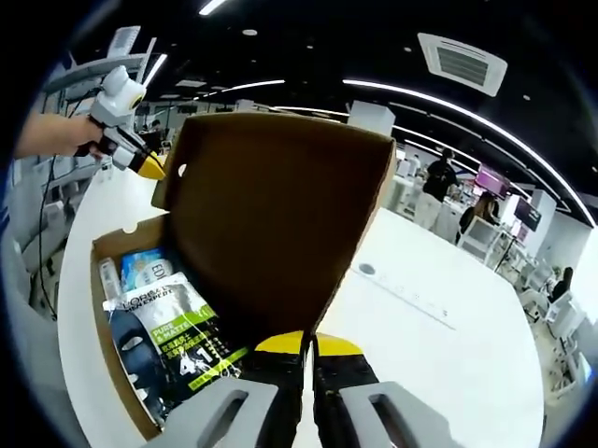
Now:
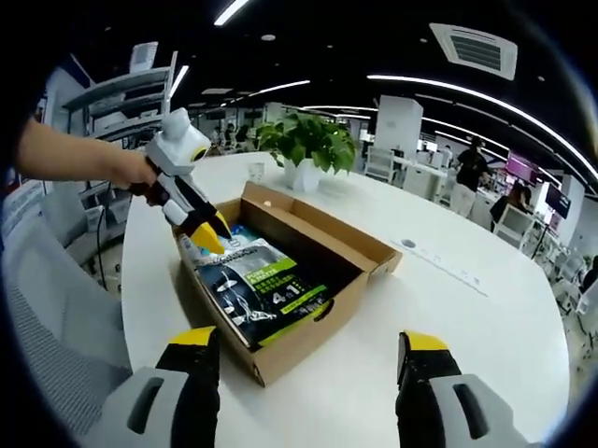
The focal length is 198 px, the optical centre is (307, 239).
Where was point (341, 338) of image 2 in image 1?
hidden
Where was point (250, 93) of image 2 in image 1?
[224, 89]
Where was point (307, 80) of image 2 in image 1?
[282, 80]
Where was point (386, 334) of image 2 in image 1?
hidden
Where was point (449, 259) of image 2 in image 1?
[414, 286]
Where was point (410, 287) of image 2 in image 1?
[366, 329]
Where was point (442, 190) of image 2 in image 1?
[407, 199]
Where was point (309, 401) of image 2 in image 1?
out of view
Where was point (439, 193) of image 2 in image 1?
[404, 201]
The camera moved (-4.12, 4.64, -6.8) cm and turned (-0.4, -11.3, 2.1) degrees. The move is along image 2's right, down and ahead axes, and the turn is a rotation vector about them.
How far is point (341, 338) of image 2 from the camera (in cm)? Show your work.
In image 1: hidden, so can't triangulate
Estimated depth ≈ 23.2 cm
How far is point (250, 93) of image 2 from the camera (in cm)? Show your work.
In image 1: (224, 89)
Lens distortion: too large to triangulate
Estimated depth ≈ 473.8 cm
